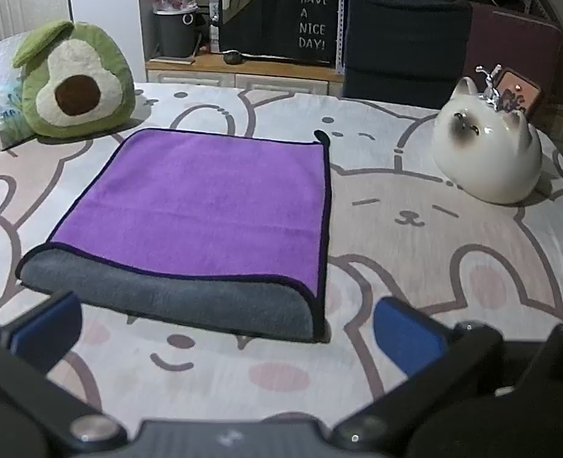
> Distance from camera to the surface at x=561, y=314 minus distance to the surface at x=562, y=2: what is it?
About -129.5 cm.
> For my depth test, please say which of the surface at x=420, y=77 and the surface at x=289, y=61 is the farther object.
The surface at x=289, y=61.
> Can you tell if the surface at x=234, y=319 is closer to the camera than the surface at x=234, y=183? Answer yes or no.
Yes.
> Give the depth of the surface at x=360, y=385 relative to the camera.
About 35.0 cm.
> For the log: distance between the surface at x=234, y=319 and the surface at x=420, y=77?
About 117.6 cm.
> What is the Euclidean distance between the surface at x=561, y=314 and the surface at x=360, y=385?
About 23.9 cm.
